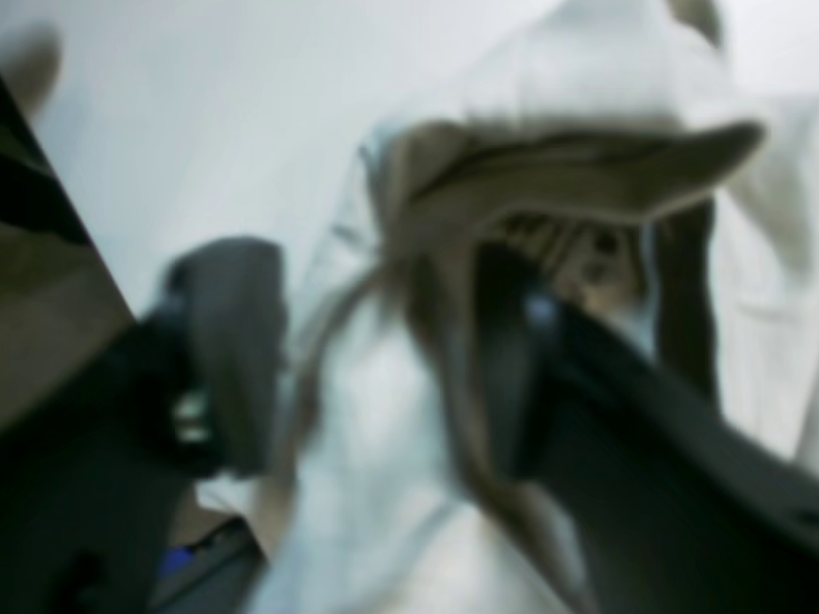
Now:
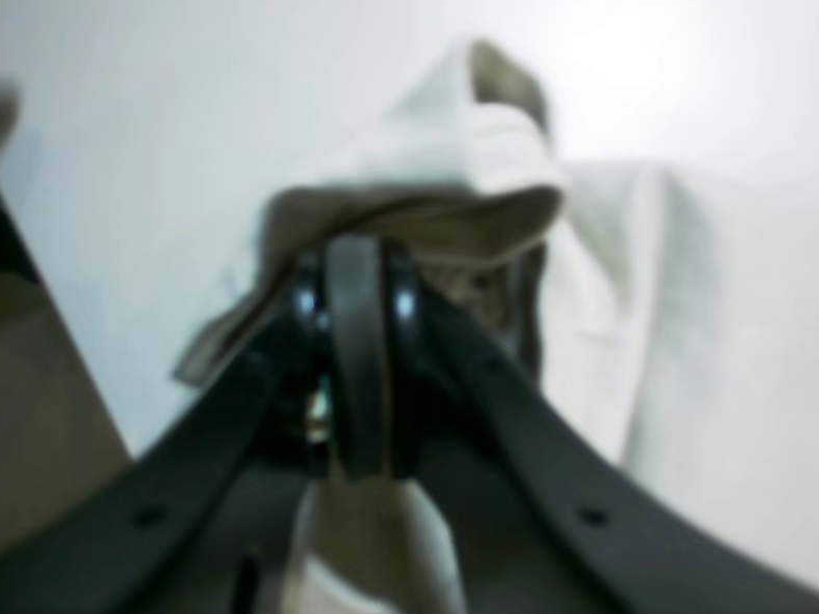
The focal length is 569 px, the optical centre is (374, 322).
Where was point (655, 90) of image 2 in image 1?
[802, 14]
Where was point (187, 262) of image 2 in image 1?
[249, 223]
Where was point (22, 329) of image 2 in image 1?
[64, 289]
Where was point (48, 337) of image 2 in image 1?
[87, 295]
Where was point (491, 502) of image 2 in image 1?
on the gripper
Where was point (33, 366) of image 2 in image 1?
[74, 324]
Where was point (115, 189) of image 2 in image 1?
[167, 144]
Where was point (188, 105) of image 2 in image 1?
[245, 46]
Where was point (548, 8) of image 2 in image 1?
out of view
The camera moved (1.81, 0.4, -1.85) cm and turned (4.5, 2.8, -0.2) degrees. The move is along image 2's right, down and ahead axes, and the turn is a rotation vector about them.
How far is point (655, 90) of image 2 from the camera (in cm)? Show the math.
In image 1: (802, 14)
Lens distortion: small
Without the rotation = (802, 14) rotated by (-4.5, -2.8, 0.2) degrees = (746, 80)
Parallax in x = 746 - 655 = 91 px
Pixels from centre = 746 - 374 = 372 px
Depth = (focal length * move right - pixels from centre * move ahead) / parallax = (569 * 1.81 - 372 * (-1.85)) / 91 = (1029.89 - (-688.2)) / 91 = 1718.09 / 91 = 18.9 cm
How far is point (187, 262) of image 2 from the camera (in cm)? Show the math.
In image 1: (249, 223)
Lens distortion: small
Without the rotation = (249, 223) rotated by (-4.5, -2.8, 0.2) degrees = (221, 267)
Parallax in x = 221 - 187 = 34 px
Pixels from centre = 221 - 374 = -153 px
Depth = (focal length * move right - pixels from centre * move ahead) / parallax = (569 * 1.81 - (-153) * (-1.85)) / 34 = (1029.89 - 283.05) / 34 = 746.84 / 34 = 22.0 cm
